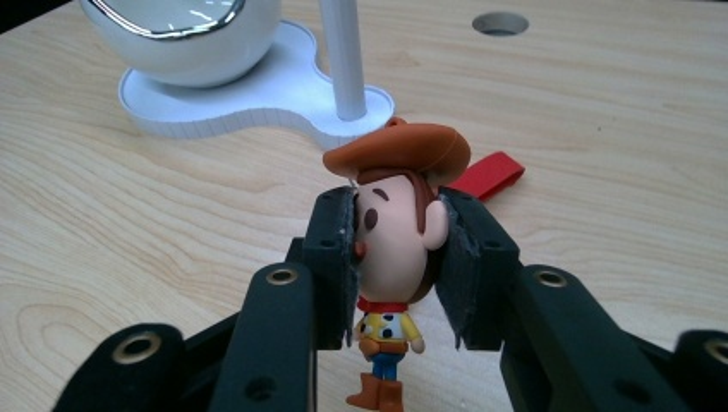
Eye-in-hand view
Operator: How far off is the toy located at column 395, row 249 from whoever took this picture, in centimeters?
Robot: 8.6 cm
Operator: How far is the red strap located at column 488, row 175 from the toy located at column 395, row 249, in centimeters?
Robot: 13.3 cm
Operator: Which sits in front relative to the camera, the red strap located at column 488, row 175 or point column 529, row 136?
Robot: The red strap located at column 488, row 175
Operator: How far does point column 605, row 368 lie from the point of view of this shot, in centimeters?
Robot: 5.0 cm
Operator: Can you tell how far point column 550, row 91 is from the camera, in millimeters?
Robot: 268 mm
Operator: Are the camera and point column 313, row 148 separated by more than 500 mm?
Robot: No
